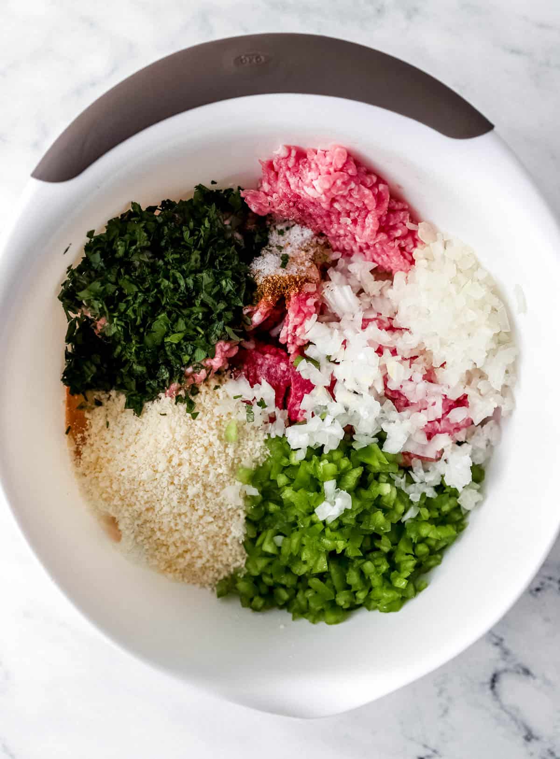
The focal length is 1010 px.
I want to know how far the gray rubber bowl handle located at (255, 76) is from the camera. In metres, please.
It's about 0.426m away.
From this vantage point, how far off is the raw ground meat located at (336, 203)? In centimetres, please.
About 46.2cm.
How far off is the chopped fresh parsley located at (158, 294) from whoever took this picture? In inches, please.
I'd estimate 18.9in.
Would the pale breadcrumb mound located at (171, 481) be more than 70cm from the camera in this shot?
no
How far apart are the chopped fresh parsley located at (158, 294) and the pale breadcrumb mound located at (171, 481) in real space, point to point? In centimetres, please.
About 9.2cm apart.
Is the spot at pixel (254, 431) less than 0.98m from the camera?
yes
